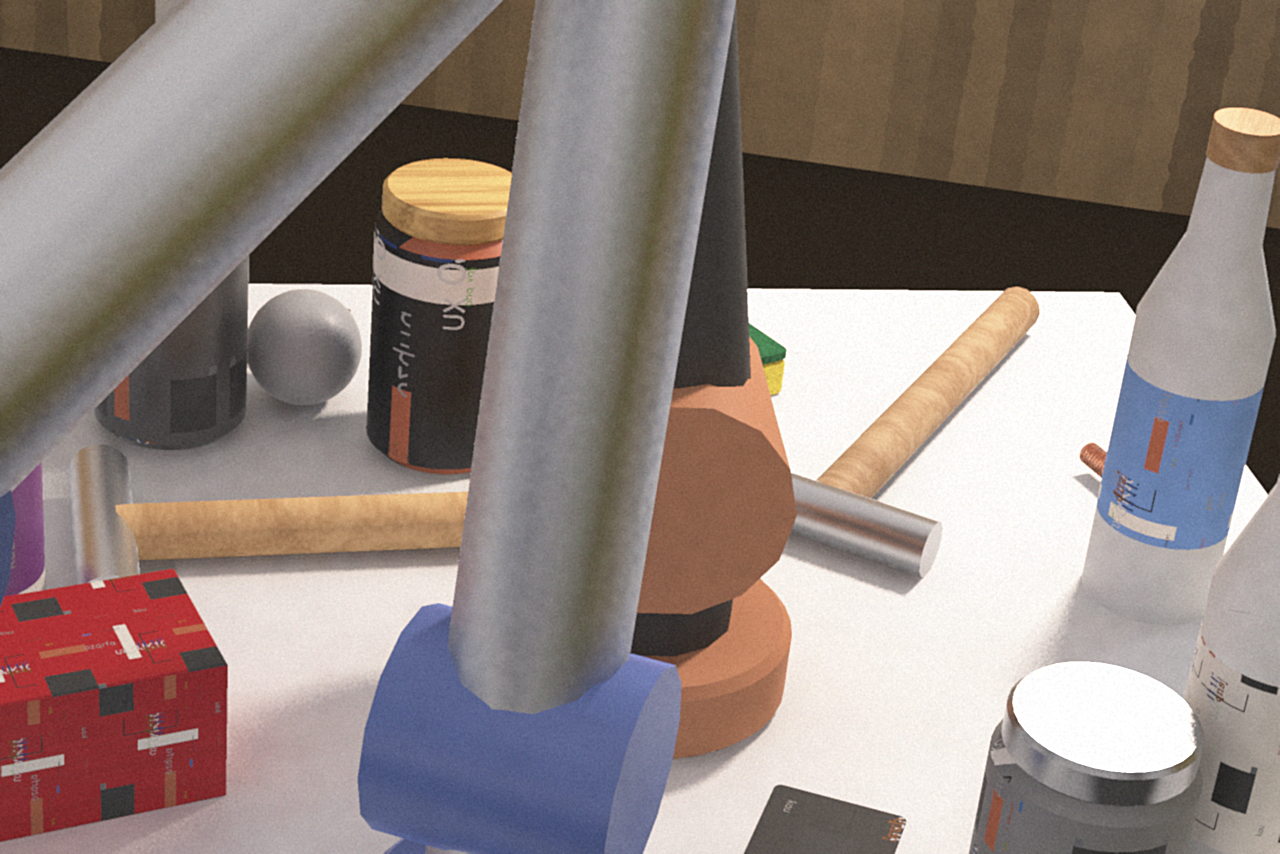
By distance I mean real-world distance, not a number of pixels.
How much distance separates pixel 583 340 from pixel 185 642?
10.09 inches

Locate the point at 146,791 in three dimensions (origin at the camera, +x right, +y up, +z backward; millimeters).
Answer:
(-185, -137, -941)

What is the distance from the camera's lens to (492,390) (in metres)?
0.785

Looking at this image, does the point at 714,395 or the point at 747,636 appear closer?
the point at 714,395

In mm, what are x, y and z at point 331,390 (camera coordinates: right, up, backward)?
(-149, 18, -1216)

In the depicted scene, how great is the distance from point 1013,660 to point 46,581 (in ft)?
1.375

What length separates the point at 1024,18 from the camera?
3349 millimetres

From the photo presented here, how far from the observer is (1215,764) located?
908 mm

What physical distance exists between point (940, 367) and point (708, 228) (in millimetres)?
379

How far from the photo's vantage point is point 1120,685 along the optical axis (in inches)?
35.47

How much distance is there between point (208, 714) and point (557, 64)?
319 millimetres

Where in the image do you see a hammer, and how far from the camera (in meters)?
[896, 438], 1.211 meters

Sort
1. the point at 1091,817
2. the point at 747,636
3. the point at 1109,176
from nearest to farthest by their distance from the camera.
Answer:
1. the point at 1091,817
2. the point at 747,636
3. the point at 1109,176

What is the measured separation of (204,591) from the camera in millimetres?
1082

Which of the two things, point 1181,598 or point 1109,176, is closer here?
point 1181,598

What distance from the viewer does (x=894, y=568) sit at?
1150 millimetres

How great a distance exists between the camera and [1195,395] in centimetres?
107.2

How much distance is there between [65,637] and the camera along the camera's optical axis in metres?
0.934

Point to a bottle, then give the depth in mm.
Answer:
[1190,392], 1072 mm
